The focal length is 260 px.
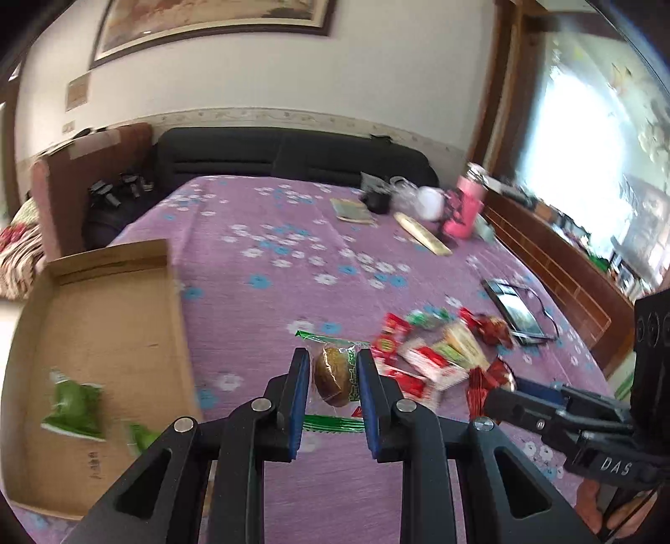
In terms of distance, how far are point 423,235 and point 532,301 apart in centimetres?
26.1

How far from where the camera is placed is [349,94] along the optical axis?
4.353 ft

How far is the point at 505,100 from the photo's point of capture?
0.990 m

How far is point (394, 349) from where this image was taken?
0.245m

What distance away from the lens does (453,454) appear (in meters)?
0.062

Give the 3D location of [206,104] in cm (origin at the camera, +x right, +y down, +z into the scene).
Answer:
(-82.5, -121.5, 122.4)

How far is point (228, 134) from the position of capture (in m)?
1.242

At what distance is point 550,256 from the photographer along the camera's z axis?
801 mm

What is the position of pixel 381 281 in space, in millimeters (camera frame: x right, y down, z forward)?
(71, -10, 358)

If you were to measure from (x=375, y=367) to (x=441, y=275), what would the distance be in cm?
34.9

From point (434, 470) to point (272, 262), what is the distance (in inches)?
12.87

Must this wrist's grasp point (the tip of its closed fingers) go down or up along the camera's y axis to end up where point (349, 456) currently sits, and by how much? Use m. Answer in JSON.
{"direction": "down", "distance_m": 0.093}

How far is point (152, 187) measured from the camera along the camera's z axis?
1.161 meters

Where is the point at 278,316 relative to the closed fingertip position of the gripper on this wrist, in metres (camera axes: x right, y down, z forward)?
(-0.057, -0.005, 0.142)

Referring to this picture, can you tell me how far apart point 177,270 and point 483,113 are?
188.5cm

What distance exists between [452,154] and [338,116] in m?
0.901

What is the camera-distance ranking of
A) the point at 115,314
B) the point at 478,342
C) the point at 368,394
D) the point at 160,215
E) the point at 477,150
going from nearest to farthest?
1. the point at 368,394
2. the point at 115,314
3. the point at 478,342
4. the point at 160,215
5. the point at 477,150

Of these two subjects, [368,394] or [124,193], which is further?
[124,193]

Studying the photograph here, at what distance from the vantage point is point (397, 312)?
31.2cm

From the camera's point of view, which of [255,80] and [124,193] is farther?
[255,80]

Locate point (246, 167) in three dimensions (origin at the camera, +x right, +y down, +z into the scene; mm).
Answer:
(-491, -705, 1314)

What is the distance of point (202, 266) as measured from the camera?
1.024ft

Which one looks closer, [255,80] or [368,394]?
[368,394]

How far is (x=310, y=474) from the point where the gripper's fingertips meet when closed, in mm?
101

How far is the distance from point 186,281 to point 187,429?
0.867 feet

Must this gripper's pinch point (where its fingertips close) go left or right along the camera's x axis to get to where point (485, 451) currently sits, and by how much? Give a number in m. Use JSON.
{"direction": "right", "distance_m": 0.044}

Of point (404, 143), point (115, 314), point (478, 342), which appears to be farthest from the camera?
point (404, 143)
